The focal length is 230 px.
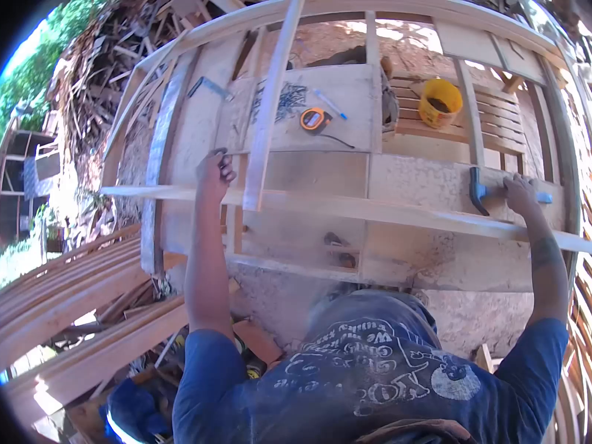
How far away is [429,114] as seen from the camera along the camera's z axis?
703mm

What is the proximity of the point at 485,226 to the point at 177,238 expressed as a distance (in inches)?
37.38

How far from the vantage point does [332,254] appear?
133.2cm

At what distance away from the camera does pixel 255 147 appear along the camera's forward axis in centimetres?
50.2

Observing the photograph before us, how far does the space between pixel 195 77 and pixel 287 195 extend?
2.943ft

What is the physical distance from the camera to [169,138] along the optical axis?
2.616 feet

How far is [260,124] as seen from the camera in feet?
1.639

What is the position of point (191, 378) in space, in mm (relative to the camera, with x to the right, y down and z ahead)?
(-141, 198, 219)

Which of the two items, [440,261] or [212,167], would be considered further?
[440,261]

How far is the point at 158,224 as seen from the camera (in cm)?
78.6

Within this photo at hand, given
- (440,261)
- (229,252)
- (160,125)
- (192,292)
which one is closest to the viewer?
(192,292)

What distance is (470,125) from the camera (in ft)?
1.569

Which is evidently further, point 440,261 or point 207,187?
point 440,261

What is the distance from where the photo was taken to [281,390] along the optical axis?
0.189 meters

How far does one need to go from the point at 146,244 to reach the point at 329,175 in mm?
992

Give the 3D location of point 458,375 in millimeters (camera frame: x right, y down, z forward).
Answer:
(176, 172, 160)

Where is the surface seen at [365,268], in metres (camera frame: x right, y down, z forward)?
(0.179, 0.120, 0.559)

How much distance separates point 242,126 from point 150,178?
0.468 m

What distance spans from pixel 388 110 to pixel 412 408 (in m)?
0.948

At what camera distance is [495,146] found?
72.4 cm

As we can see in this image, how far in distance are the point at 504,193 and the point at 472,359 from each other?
56.42 inches

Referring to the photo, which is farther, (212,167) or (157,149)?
(157,149)

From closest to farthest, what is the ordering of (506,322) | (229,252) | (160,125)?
(229,252)
(160,125)
(506,322)
